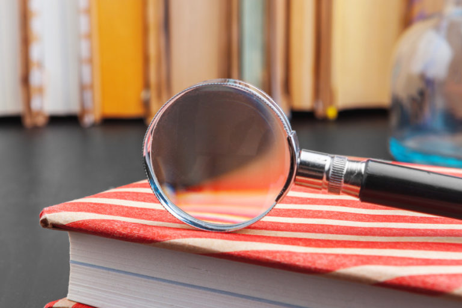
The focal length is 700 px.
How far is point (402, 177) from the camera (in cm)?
21.7
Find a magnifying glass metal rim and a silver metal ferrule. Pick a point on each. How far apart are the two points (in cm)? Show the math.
Magnifying glass metal rim: at (257, 98), depth ≈ 22.6 cm
Silver metal ferrule: at (329, 173), depth ≈ 22.1 cm
Difference in the image plane ≈ 3.2 cm
Depth difference = 22.6 − 22.1 = 0.5 cm
Distance = √(difference in the image plane² + depth difference²) = √(3.2² + 0.5²) = 3.2 cm
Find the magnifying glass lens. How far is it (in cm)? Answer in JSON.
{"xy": [219, 154], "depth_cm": 23.6}
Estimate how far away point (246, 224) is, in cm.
22.8
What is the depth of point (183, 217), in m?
0.23
